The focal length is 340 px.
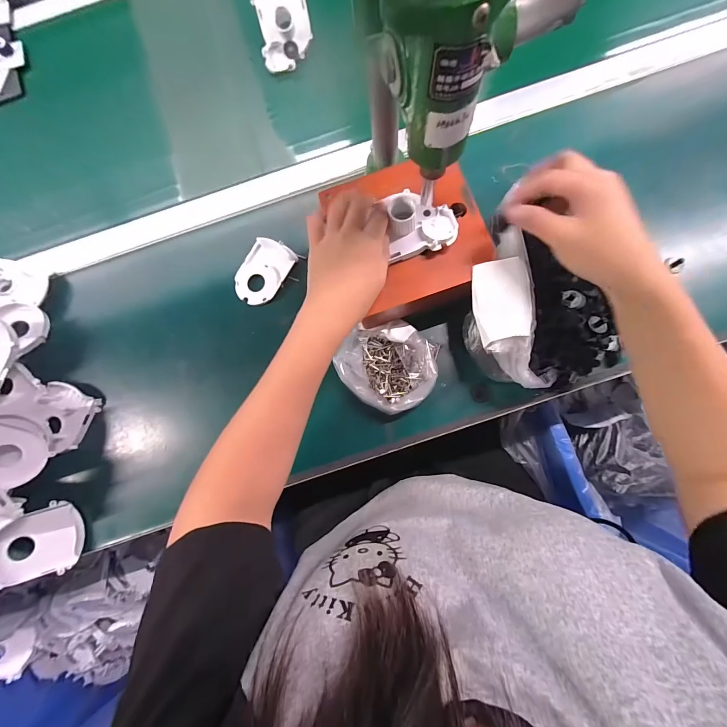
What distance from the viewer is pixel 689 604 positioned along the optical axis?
19.5cm

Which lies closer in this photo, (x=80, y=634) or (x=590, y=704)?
(x=590, y=704)

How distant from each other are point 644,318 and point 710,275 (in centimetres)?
24.9

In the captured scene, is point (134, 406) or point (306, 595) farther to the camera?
point (134, 406)

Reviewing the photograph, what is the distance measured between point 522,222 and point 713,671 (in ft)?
0.977

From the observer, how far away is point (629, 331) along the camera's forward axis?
273mm

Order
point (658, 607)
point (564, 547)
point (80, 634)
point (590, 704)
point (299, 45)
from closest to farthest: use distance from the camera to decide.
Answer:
point (590, 704) → point (658, 607) → point (564, 547) → point (299, 45) → point (80, 634)

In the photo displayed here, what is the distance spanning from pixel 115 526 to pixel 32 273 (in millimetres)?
329

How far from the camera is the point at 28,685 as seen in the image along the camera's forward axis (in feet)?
1.813

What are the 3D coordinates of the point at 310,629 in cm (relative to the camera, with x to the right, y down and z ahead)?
(-3.3, 17.0, 21.3)

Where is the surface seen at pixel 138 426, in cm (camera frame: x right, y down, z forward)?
(-27.0, 7.7, 41.1)

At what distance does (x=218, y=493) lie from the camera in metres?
0.267

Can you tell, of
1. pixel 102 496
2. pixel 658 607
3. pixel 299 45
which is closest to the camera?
pixel 658 607

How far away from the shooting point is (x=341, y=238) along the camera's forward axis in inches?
11.80

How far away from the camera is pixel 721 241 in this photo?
1.273 feet

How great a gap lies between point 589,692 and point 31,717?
839mm

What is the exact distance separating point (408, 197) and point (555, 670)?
35.9 centimetres

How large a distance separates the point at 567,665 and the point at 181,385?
0.434 metres

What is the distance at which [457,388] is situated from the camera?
0.384 meters

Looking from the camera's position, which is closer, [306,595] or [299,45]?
[306,595]

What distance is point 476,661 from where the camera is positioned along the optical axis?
0.189 m

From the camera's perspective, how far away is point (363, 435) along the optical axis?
38.5 cm

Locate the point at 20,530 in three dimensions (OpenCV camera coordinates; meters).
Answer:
(-0.362, 0.178, 0.361)
